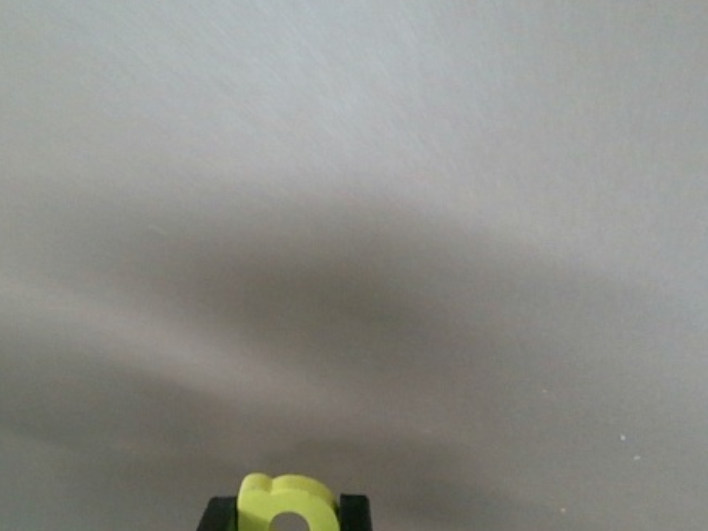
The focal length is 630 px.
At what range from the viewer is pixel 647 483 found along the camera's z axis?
0.21 meters

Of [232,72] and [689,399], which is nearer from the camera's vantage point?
[232,72]

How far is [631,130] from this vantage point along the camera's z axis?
7.50 inches

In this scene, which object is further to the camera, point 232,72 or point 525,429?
point 525,429

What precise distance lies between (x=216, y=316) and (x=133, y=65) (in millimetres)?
78

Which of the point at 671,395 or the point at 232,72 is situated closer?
the point at 232,72

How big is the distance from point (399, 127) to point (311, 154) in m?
0.03

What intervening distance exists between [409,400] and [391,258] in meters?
0.05

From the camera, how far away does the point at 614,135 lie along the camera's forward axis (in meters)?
0.19

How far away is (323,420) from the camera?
0.20 meters

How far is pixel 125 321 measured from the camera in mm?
193

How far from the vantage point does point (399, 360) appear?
200 millimetres

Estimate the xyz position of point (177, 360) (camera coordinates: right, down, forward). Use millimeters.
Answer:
(-56, 30, 197)

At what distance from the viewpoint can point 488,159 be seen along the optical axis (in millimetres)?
190

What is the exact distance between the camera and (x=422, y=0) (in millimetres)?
181

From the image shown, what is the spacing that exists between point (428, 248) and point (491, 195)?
0.081 ft

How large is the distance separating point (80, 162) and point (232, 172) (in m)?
0.04

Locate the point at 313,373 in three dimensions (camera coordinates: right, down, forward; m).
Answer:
(-0.013, 0.035, 0.199)

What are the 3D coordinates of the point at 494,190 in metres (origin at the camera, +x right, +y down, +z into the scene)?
(0.042, -0.022, 0.192)

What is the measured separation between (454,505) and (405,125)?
0.13 meters

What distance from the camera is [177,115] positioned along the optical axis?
183mm
